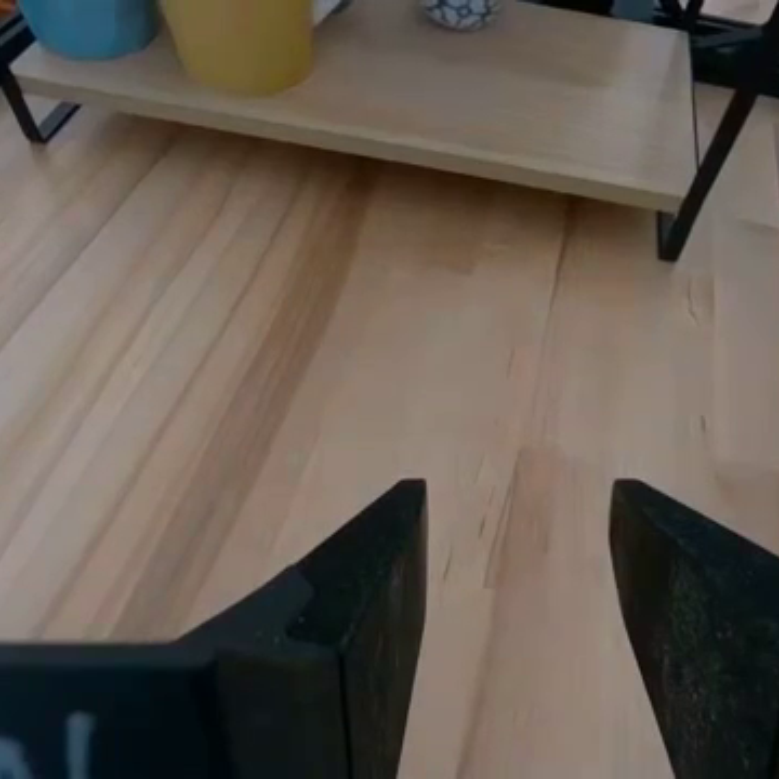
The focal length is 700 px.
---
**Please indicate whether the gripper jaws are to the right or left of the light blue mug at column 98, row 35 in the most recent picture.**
right

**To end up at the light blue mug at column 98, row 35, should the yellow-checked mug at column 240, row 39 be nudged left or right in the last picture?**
left

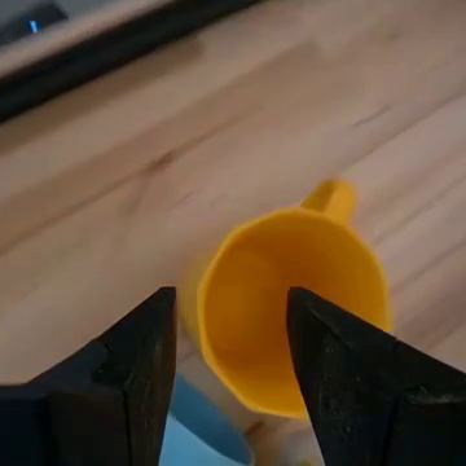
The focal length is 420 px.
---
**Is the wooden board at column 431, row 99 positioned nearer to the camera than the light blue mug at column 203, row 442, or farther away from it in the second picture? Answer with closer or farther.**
farther

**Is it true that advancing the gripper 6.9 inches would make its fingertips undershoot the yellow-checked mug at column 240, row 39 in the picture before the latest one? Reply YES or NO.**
YES

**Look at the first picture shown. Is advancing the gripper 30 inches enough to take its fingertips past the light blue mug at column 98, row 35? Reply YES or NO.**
YES

